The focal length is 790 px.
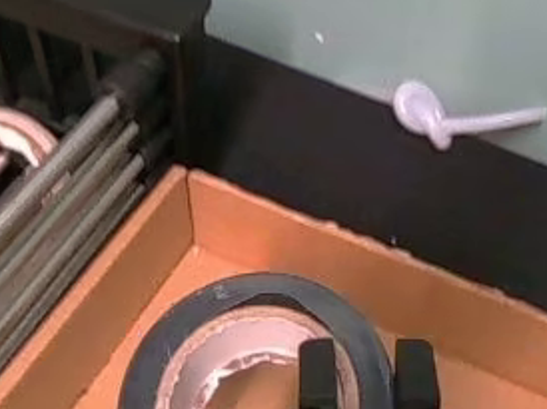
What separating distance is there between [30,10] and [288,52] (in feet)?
0.441

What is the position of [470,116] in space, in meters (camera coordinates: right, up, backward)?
(0.085, 0.038, -0.334)

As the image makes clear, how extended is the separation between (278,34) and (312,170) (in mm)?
74

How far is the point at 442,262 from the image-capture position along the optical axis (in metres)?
0.302

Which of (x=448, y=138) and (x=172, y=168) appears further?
(x=448, y=138)

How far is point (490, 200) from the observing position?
0.321 meters

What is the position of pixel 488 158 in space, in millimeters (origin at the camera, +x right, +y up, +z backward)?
(93, 20, -335)

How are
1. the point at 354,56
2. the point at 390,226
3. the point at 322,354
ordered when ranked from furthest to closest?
the point at 354,56 → the point at 390,226 → the point at 322,354

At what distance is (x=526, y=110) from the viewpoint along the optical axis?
320mm

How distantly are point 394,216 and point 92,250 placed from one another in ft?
0.396

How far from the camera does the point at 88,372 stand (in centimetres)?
26.4

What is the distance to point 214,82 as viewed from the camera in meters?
0.367

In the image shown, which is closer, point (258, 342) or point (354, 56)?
point (258, 342)

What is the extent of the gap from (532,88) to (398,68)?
60 mm

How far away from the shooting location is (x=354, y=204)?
32.0cm

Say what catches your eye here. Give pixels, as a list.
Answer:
- silver tape (254,404)

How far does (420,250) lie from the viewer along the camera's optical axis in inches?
12.03

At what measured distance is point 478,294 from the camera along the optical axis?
0.247 meters
